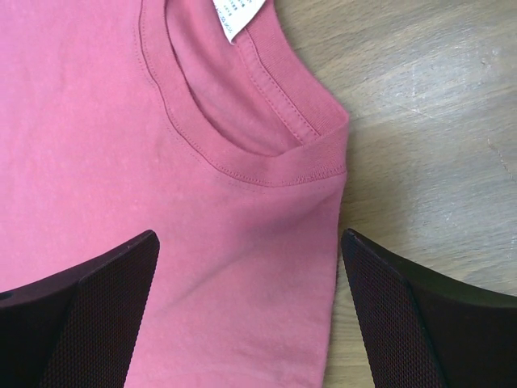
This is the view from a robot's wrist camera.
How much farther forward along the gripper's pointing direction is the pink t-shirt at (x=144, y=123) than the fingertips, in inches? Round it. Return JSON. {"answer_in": 4}
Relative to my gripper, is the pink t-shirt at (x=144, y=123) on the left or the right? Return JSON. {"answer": "left"}
